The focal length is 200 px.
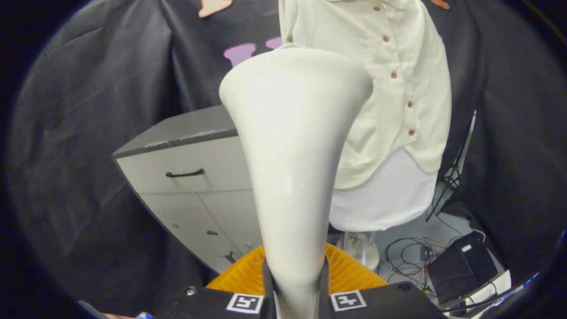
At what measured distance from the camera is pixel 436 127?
365 millimetres

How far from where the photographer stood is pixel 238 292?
0.239 feet

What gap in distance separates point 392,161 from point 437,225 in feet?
3.950

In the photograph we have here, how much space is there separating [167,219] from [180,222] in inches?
2.24

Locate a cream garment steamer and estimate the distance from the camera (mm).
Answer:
(294, 171), 91 mm

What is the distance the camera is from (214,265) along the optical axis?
701mm

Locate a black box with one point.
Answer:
[461,272]

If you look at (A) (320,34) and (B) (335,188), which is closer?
(A) (320,34)

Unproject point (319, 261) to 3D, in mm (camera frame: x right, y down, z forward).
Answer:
(20, 68, 98)

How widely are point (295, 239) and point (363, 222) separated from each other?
0.455 m

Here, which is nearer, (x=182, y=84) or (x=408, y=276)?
(x=182, y=84)

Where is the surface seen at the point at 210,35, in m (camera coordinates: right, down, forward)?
(-0.326, -0.612, 0.638)

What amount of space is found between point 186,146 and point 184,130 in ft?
0.262

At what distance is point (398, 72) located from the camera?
324mm

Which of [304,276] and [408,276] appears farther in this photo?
[408,276]

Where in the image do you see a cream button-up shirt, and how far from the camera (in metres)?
(390, 80), 0.336 metres

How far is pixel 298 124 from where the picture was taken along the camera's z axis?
90 mm

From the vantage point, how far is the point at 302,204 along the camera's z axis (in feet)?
0.301

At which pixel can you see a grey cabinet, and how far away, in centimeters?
(193, 176), 42.3 centimeters

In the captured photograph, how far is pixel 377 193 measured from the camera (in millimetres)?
443

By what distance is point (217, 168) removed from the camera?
40.3cm
